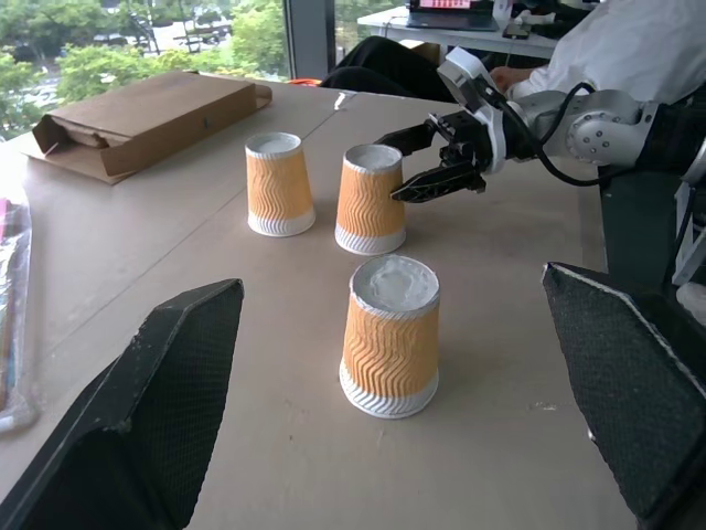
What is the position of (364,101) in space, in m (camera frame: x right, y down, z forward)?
(0.021, -0.291, 0.748)

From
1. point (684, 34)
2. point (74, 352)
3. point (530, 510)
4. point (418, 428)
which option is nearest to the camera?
point (530, 510)

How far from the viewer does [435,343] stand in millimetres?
279

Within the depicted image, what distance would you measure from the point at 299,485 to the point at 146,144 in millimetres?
483

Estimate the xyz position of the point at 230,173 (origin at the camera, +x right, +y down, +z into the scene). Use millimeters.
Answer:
(-157, -123, 557)

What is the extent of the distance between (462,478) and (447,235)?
0.248m

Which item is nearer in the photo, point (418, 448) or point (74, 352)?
point (418, 448)

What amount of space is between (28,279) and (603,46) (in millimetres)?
963

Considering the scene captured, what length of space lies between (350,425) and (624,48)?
861mm

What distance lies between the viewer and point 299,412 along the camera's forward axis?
284 millimetres

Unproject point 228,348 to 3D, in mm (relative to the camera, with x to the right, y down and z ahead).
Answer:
(-26, 17, 91)

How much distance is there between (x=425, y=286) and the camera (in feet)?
0.864

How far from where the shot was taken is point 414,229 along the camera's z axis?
0.452m

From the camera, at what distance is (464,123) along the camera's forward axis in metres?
0.378

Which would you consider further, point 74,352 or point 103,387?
point 74,352

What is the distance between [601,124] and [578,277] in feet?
1.158

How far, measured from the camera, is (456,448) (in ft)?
0.866

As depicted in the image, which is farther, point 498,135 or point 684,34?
point 684,34

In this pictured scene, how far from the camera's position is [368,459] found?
259 mm

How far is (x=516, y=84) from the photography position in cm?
96.8

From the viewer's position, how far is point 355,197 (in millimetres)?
399

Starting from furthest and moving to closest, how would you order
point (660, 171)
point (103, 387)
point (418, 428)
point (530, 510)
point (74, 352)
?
point (660, 171), point (74, 352), point (418, 428), point (530, 510), point (103, 387)

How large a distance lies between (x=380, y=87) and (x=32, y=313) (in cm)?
73.9
